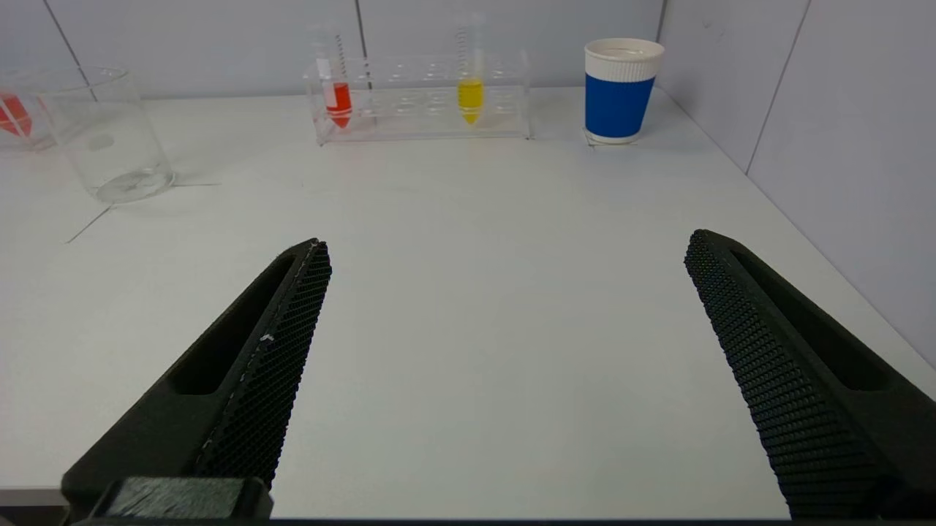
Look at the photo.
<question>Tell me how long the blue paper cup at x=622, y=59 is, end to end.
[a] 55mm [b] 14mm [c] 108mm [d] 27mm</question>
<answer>c</answer>
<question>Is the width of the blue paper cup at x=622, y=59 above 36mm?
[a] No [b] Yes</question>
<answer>b</answer>
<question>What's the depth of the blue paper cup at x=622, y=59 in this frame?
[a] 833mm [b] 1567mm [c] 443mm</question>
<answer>c</answer>
